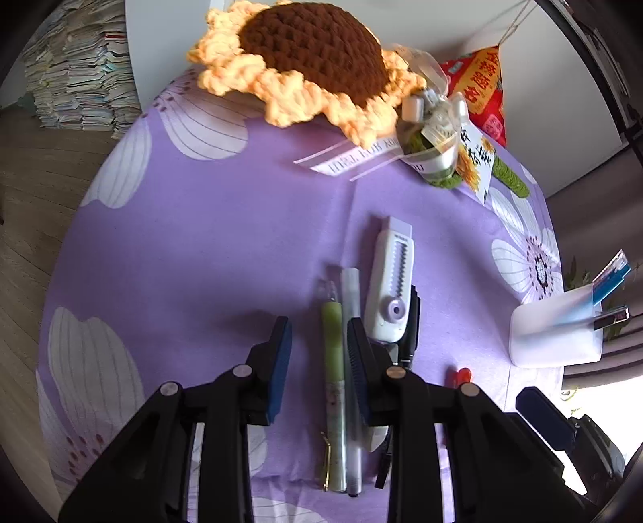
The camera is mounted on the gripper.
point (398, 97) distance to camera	7 inches.
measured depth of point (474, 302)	7 inches.
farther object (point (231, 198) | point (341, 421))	Point (231, 198).
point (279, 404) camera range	3 inches.
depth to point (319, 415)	5 inches.
